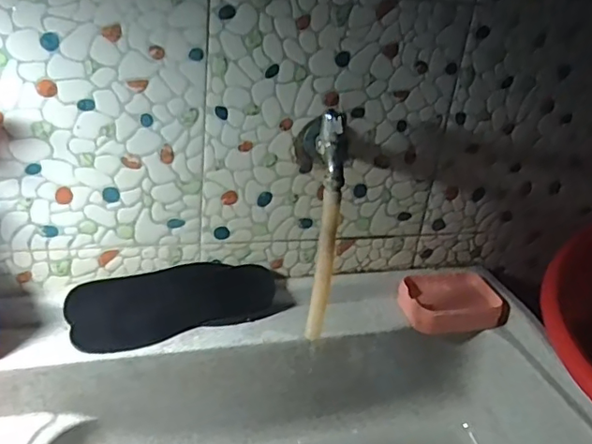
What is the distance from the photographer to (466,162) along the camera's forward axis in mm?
718

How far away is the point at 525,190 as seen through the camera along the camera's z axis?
30.44 inches

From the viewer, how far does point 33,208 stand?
0.598m

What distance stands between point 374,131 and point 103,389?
0.428 metres

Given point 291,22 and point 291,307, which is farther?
point 291,307

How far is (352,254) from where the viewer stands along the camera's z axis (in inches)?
29.15

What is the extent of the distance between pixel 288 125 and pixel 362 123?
0.295 ft

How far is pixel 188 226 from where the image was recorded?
65.7 cm

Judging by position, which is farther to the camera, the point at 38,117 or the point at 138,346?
the point at 138,346

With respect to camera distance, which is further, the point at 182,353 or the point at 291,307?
the point at 291,307

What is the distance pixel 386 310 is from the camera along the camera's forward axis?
73.2 cm

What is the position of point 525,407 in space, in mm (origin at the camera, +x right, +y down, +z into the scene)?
(281, 226, 677)

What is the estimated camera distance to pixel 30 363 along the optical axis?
23.08 inches

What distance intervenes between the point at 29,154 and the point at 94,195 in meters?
0.077

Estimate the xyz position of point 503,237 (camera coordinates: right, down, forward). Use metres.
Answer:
(0.301, 0.022, 0.802)

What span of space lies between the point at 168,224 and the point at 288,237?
0.151 meters

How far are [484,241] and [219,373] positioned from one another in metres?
0.416

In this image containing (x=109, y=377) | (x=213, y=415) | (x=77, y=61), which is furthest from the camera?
(x=213, y=415)

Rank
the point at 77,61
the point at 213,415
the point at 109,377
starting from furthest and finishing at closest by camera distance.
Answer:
1. the point at 213,415
2. the point at 109,377
3. the point at 77,61

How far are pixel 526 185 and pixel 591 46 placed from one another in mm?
192

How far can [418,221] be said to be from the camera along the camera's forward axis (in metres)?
0.745

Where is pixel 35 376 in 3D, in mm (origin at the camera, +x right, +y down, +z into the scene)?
(-277, 164, 588)

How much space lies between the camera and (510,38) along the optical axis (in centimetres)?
65.1
